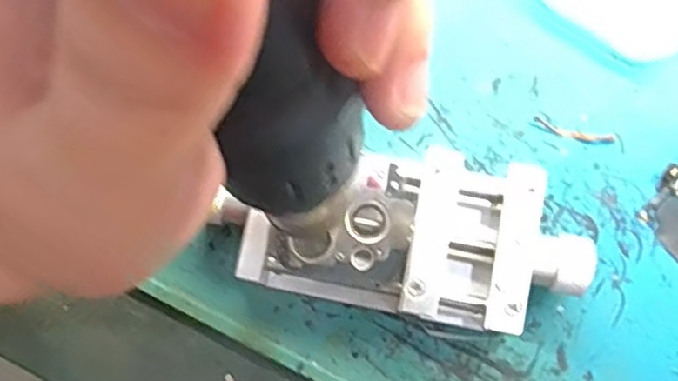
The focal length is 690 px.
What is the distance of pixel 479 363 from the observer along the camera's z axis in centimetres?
25.5

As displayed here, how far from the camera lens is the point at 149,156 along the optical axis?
0.291 ft

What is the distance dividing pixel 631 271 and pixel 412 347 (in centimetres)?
8.7

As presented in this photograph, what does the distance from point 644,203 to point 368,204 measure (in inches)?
4.25

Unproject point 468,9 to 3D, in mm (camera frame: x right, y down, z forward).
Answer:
(53, -74, 281)

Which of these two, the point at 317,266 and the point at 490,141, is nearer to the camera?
the point at 317,266

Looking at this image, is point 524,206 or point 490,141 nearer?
point 524,206

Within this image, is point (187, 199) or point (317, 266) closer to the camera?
point (187, 199)

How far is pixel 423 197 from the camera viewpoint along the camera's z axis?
238 millimetres

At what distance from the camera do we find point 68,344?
0.258 metres

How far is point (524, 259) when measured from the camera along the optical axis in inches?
9.11

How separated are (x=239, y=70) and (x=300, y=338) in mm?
187

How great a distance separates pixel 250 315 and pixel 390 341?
53 mm

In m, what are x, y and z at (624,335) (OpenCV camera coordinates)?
(0.105, 0.053, 0.255)

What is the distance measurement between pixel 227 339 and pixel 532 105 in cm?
14.9

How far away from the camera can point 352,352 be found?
256 mm

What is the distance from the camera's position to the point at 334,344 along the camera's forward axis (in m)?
0.257

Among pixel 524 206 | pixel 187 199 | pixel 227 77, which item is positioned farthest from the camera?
pixel 524 206

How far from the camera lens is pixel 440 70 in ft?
0.905

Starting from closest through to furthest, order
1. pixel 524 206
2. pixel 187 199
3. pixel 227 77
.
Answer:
pixel 227 77 → pixel 187 199 → pixel 524 206

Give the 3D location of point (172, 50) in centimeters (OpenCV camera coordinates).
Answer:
(-1.7, -1.5, 7.2)

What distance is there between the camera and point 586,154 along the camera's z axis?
0.882ft

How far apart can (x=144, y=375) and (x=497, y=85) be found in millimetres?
175
